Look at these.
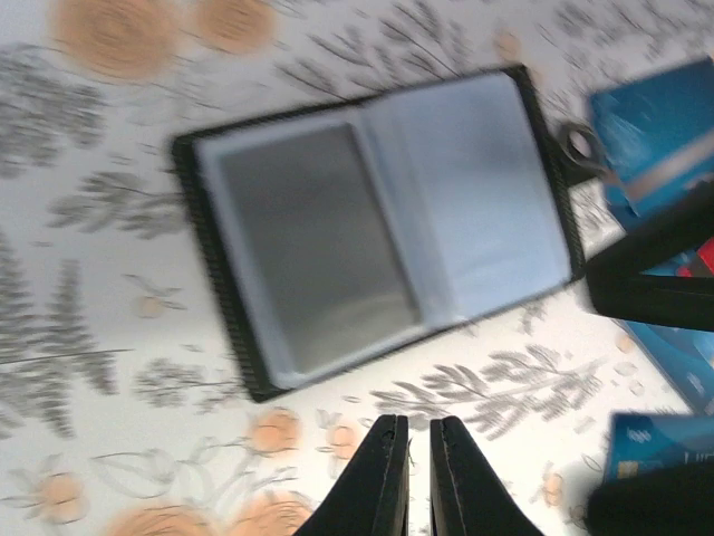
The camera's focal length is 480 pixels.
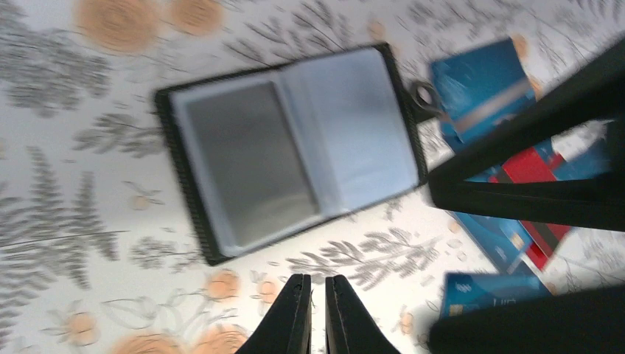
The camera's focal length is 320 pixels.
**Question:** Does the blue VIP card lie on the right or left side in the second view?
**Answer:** right

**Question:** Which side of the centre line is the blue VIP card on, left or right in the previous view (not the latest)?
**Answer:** right

